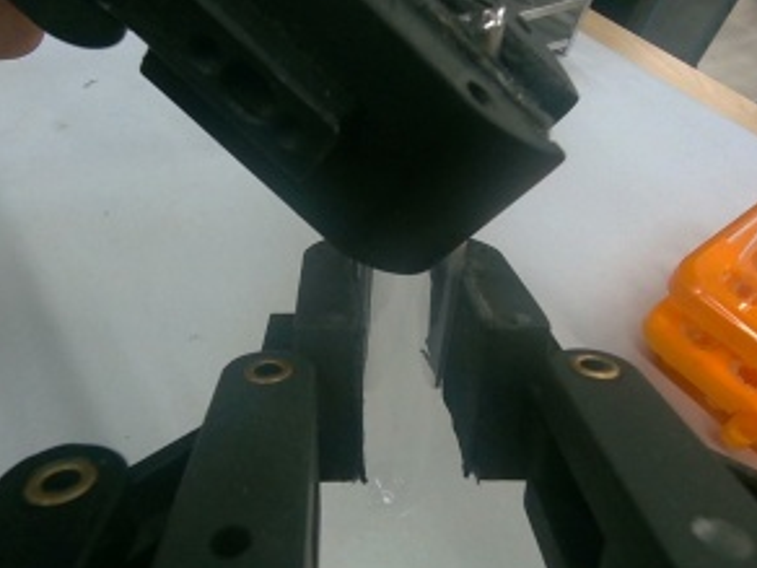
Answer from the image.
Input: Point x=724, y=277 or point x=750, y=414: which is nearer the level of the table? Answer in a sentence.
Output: It's point x=750, y=414.
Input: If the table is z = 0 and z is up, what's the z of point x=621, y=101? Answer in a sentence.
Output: Its height is 0.0 cm.
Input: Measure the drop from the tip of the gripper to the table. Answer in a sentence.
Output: The tips are 9.3 cm up.
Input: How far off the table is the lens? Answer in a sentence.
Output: The camera is at 18.1 cm.
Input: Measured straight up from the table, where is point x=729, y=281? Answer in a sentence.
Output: Its height is 4.9 cm.
